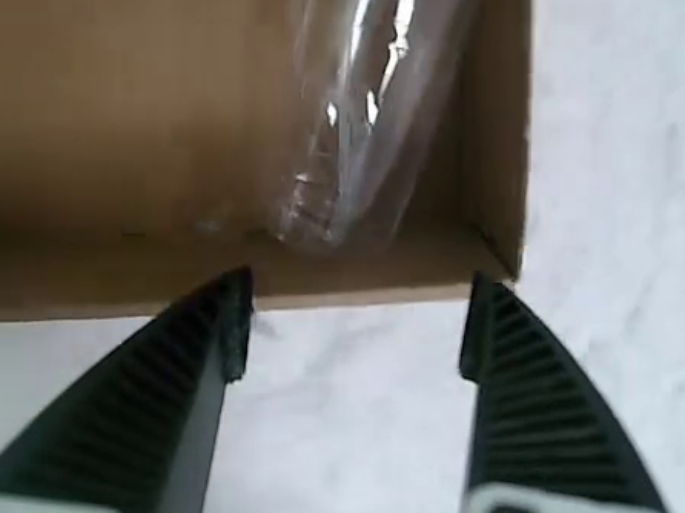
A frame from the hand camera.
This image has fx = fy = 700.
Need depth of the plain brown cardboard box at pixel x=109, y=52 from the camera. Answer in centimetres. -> 20.5
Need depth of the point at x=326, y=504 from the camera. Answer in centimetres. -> 25.4
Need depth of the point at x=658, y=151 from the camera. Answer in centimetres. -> 22.4
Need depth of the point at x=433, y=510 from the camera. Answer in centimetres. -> 25.7
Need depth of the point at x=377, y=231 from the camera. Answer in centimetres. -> 22.0
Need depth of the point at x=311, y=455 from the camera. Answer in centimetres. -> 24.8
